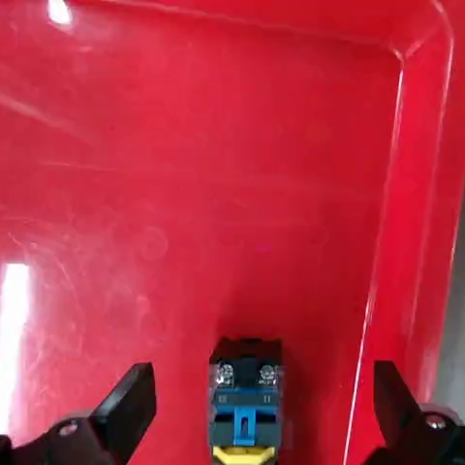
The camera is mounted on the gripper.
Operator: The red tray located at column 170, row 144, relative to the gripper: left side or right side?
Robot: left
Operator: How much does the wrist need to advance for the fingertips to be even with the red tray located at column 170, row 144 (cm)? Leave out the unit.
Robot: 3.5
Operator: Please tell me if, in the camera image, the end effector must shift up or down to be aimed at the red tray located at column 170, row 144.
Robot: up
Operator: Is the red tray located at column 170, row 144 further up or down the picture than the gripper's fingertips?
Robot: up
